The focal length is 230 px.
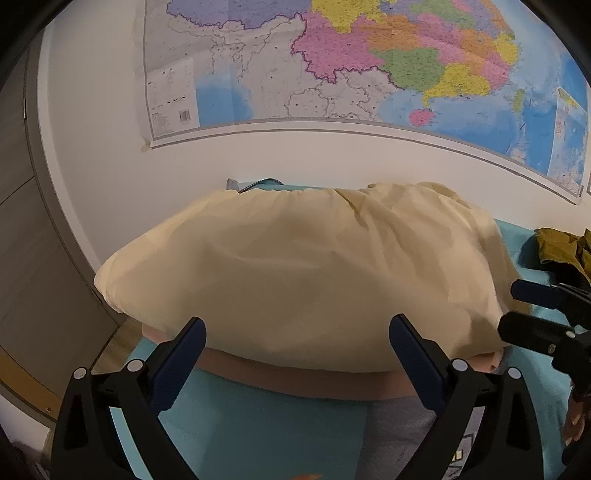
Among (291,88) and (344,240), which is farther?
(291,88)

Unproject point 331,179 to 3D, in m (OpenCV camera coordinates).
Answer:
(0.054, -0.120, 0.339)

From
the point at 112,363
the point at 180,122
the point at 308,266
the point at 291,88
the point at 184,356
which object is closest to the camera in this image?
the point at 184,356

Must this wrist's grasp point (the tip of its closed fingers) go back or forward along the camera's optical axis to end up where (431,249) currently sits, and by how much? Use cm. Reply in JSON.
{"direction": "forward", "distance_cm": 3.9}

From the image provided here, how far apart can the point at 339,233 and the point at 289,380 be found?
0.136 metres

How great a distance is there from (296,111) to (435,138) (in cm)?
20.6

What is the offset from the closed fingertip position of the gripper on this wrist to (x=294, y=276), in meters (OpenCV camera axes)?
(-0.002, -0.021, 0.039)

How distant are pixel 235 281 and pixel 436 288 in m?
0.160

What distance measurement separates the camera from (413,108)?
0.239 meters

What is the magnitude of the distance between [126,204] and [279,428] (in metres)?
0.619

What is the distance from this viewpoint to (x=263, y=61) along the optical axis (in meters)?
0.243

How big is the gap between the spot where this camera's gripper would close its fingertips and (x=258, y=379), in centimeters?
7.4

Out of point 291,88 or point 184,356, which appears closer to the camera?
point 184,356

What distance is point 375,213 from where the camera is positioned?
0.714ft

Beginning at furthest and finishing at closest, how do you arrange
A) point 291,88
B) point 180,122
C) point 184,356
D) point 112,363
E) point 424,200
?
point 112,363
point 180,122
point 291,88
point 424,200
point 184,356

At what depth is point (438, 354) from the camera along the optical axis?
7.0cm

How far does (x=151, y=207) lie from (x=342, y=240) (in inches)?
18.94

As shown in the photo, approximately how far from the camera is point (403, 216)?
0.199 metres

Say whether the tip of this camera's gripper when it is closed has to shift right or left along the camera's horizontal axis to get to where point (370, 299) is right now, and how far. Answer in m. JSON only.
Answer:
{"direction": "right", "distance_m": 0.051}

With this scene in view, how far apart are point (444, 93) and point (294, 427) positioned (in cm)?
42.3

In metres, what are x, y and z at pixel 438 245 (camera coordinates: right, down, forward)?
(0.121, -0.010, 0.170)

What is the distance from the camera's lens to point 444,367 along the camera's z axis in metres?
0.062

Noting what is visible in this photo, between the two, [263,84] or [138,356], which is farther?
[263,84]

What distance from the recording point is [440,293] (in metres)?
0.153

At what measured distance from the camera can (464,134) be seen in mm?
233

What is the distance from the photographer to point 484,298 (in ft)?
0.464

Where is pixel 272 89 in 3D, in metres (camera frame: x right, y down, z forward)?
(-0.035, -0.244, 0.270)
